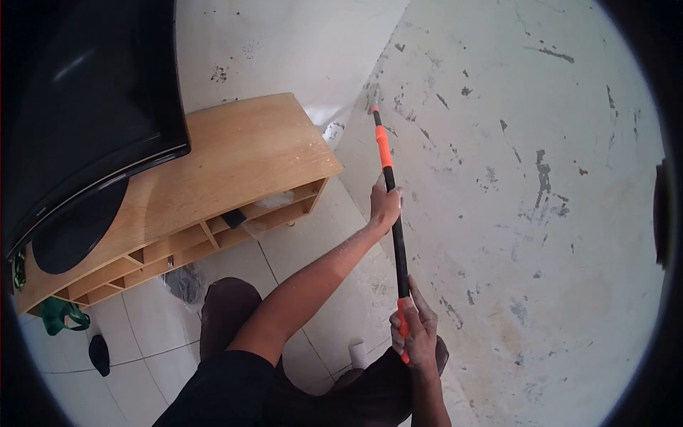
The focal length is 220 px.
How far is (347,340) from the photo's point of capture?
25.91 inches

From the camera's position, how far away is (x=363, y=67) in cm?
57.4

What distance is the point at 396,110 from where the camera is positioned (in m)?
0.59

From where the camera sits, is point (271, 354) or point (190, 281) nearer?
point (271, 354)

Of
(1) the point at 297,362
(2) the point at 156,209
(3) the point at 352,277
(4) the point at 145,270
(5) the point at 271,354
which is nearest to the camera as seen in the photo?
(5) the point at 271,354

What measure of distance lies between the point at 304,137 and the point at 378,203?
229 mm

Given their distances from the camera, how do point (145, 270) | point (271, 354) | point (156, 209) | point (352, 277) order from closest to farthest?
point (271, 354), point (156, 209), point (145, 270), point (352, 277)

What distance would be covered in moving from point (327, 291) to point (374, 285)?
1.661 ft

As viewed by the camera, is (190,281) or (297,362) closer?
(190,281)

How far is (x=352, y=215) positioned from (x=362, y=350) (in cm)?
53.4

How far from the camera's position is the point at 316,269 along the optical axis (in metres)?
0.34

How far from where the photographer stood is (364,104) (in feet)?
2.27

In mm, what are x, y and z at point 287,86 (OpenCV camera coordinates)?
(-142, -367, 541)

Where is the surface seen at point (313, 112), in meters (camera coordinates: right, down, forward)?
(-0.079, -0.341, 0.681)

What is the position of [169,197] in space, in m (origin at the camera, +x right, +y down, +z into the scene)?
(-0.318, -0.032, 0.325)

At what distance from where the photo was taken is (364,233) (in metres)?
0.39

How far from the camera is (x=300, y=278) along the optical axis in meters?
0.33

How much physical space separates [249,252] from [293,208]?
215 millimetres

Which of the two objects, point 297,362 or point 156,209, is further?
point 297,362

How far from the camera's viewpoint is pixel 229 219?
0.46 meters

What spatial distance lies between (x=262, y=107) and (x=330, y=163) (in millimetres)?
241

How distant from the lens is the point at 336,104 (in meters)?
0.69

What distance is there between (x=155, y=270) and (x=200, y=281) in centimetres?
14.7
